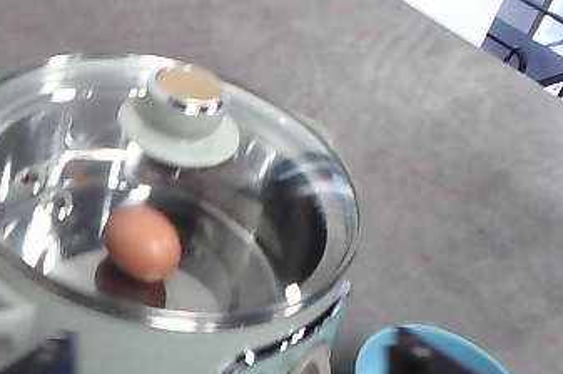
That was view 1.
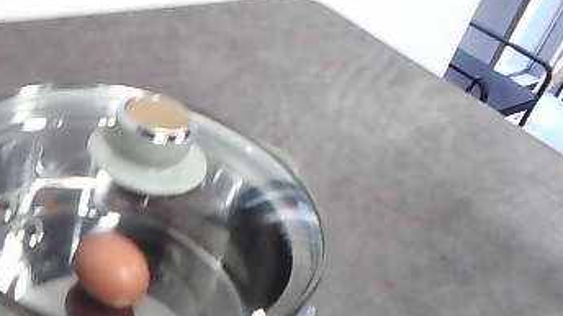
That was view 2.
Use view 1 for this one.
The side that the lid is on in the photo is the left.
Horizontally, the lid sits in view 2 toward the left.
